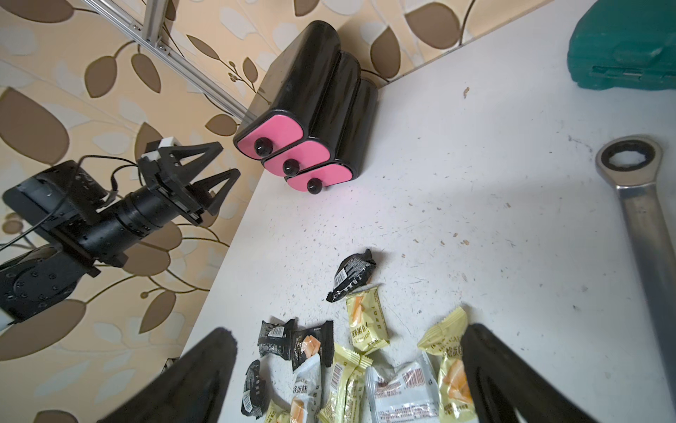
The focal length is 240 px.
Could you tell me how far apart the yellow packet at (x=369, y=337) and the white packet at (x=306, y=400) really are? About 0.108 metres apart.
Check whether the yellow packet at (x=369, y=337) measures more than 0.078 metres from side to side. (Y/N) N
What's the distance from my viewpoint to the white packet at (x=306, y=400)? Roughly 0.283 metres.
